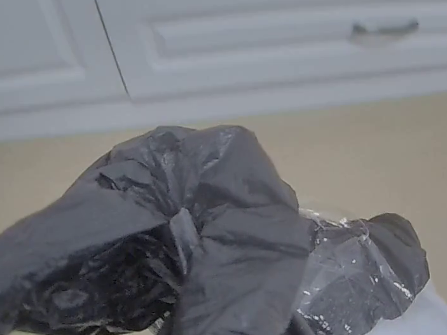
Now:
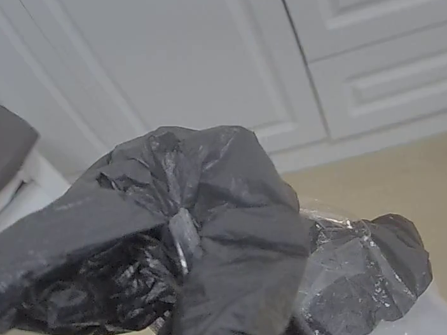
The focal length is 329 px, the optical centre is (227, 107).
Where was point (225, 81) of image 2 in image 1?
out of view
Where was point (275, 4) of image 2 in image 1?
out of view
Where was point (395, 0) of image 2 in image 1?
out of view
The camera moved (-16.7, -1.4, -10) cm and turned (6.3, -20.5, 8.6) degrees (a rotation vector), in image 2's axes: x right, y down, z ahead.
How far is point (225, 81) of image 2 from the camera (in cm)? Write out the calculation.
Match in image 1: out of view, so can't triangulate
Depth by eye ≈ 56.7 cm
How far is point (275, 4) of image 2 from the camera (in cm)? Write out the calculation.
Match in image 1: out of view, so can't triangulate
Depth by eye ≈ 47.3 cm
